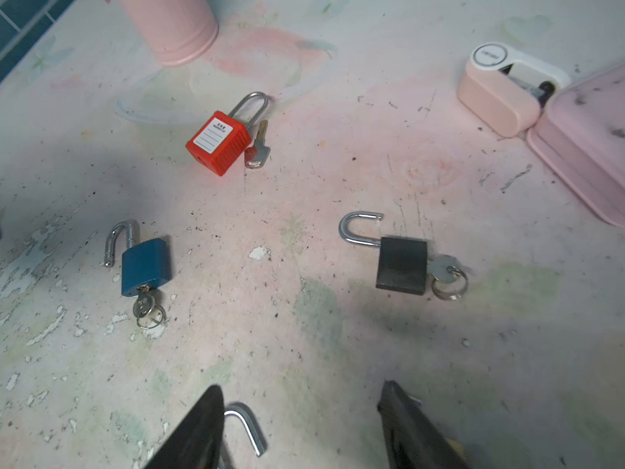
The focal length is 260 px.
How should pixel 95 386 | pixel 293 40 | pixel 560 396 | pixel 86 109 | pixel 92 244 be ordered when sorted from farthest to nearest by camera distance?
pixel 86 109 → pixel 293 40 → pixel 92 244 → pixel 95 386 → pixel 560 396

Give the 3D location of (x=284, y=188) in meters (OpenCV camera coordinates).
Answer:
(-0.024, -0.035, 0.223)

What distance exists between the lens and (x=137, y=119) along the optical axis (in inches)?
11.92

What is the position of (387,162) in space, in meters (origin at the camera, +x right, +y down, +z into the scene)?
(0.058, -0.053, 0.214)

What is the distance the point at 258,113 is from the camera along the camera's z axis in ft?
0.816

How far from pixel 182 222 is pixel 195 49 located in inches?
8.78

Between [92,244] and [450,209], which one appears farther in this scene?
[92,244]

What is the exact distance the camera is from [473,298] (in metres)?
0.163

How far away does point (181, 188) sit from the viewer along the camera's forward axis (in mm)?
246

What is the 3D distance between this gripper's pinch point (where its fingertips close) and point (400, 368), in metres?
0.087

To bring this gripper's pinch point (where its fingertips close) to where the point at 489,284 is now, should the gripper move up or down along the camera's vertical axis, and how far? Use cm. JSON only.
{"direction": "up", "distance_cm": 2.6}

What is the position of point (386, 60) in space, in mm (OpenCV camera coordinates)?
(69, -153, 261)

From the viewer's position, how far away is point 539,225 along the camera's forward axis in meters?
0.174

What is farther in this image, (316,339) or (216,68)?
(216,68)

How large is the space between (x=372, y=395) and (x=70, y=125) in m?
0.444

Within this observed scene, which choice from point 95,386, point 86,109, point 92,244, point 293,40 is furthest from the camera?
point 86,109

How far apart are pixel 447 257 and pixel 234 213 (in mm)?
162

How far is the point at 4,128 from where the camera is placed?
0.359 m

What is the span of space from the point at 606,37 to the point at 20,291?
53.9 centimetres

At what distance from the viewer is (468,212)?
0.186m

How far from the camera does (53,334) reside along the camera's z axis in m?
0.207

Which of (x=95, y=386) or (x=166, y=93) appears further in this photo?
(x=166, y=93)

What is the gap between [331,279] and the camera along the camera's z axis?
7.23 inches

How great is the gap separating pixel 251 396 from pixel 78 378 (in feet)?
0.469

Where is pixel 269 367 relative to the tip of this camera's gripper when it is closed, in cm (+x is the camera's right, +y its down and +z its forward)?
(-2.2, 2.7, 7.5)

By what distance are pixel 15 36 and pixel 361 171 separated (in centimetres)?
70.4

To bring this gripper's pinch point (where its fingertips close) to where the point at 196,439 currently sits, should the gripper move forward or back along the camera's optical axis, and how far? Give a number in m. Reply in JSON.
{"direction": "back", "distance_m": 0.026}
